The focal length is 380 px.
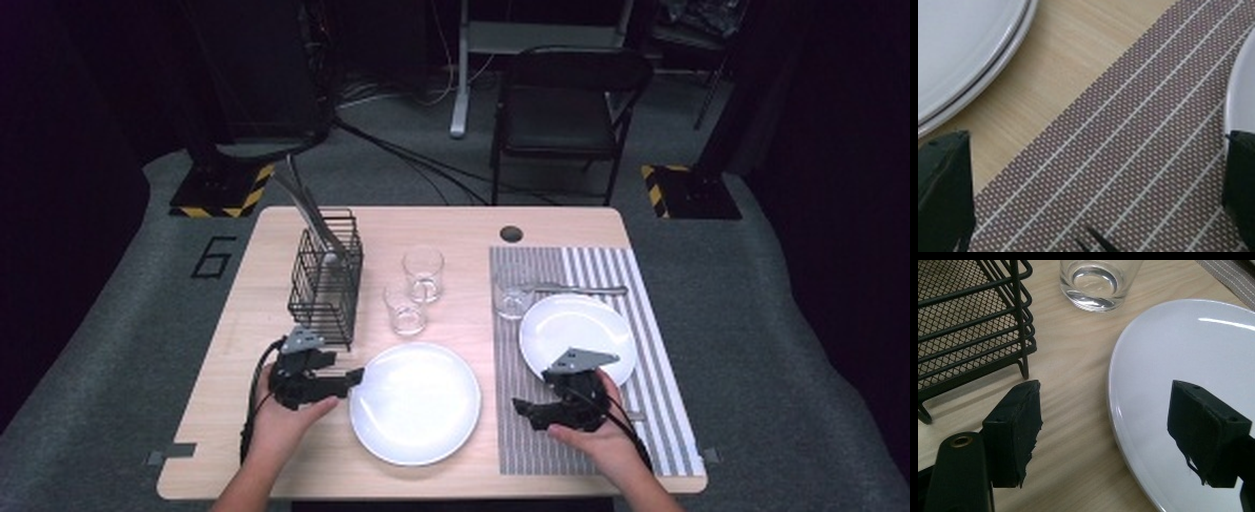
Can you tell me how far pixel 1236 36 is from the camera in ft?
0.62

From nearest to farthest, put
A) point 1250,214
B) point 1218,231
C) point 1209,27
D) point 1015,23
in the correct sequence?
1. point 1250,214
2. point 1218,231
3. point 1015,23
4. point 1209,27

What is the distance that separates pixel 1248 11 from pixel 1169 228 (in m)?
0.12

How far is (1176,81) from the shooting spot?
17.7cm

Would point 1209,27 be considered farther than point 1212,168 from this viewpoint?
Yes

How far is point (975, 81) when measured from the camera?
161mm

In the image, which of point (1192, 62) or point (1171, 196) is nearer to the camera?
point (1171, 196)

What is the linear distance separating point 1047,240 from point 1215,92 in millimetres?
97

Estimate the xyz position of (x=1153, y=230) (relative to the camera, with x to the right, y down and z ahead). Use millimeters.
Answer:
(25, 39, 145)

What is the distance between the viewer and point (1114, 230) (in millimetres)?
145

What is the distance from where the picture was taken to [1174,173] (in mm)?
156

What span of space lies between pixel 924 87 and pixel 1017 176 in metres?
0.06

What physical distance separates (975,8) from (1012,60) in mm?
36

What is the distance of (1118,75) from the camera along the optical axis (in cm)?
18.1

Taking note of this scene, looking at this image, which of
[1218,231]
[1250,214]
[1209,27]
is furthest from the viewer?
[1209,27]

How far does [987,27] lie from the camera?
0.18 meters

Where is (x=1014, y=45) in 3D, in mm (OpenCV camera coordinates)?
(-33, -36, 171)

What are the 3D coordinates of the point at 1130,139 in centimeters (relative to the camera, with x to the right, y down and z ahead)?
(1.8, 0.6, 16.4)

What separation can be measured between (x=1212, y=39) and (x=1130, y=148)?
0.233 feet

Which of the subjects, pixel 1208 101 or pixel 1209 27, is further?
pixel 1209 27

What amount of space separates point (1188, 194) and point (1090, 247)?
4.3 centimetres

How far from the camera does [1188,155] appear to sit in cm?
15.9

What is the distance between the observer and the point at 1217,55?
18.3cm
